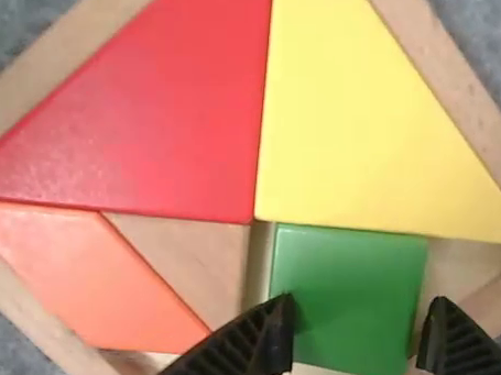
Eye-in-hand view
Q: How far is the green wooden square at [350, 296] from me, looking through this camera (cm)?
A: Somewhere near 12.1 cm.
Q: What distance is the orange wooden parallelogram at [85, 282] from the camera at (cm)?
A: I'd say 12.2 cm.
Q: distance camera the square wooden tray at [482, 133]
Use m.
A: 0.116 m from the camera.
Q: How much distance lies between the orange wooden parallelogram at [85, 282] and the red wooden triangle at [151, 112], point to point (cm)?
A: Just about 4.5 cm.
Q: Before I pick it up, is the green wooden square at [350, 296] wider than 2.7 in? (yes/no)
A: No.
